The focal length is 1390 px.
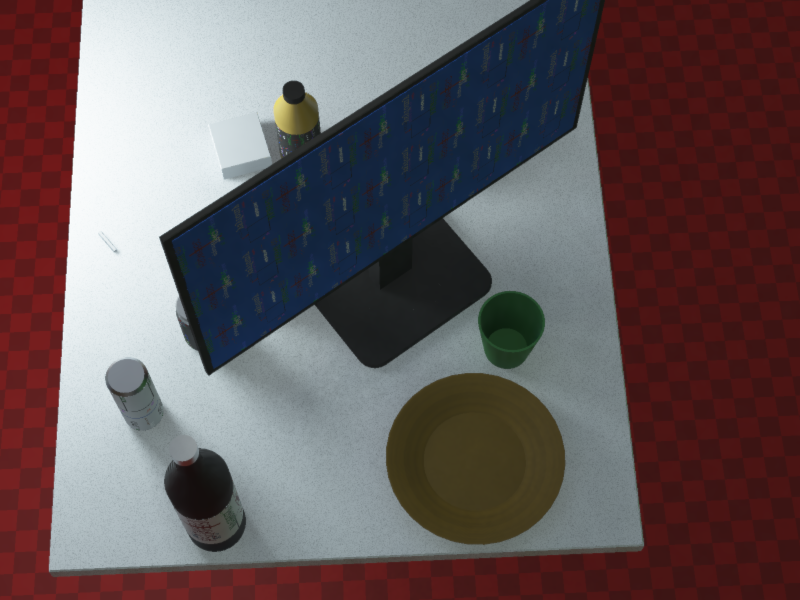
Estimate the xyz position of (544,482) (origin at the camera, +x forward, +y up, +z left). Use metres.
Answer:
(1.778, -0.234, -0.185)

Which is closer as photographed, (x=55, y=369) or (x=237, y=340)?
(x=237, y=340)

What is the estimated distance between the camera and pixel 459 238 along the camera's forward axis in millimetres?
1928

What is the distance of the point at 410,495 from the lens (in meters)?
1.769

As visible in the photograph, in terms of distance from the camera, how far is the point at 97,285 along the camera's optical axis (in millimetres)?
1909

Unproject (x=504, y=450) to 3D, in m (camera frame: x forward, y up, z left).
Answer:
(1.807, -0.196, -0.136)

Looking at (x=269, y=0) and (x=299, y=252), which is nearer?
(x=299, y=252)

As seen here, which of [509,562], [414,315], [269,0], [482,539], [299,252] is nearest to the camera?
[299,252]

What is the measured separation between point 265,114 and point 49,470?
1063mm

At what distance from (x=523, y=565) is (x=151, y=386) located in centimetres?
114.8

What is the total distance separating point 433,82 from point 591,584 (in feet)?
4.692

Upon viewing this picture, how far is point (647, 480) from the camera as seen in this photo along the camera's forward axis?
107.62 inches

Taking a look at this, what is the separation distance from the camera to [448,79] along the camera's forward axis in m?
1.511

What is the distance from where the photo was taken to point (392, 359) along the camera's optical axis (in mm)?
1858

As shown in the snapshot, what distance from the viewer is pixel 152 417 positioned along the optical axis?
179.2 cm

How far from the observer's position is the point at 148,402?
1.749 metres

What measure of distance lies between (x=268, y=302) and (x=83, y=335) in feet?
1.143
